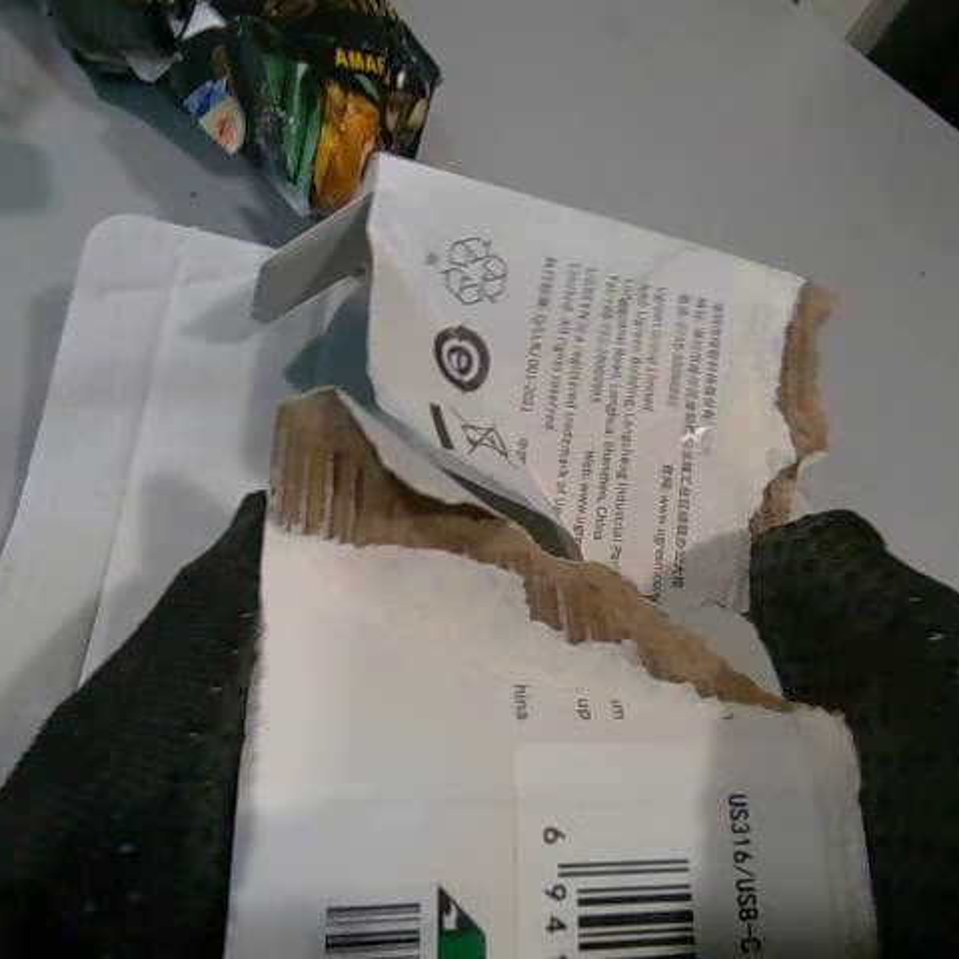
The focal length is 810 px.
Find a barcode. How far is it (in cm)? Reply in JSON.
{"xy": [634, 900], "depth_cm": 6.5}
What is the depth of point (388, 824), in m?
0.065
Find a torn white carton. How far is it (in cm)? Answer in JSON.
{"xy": [606, 370], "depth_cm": 10.5}
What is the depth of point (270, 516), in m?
0.080
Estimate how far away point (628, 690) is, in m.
0.076
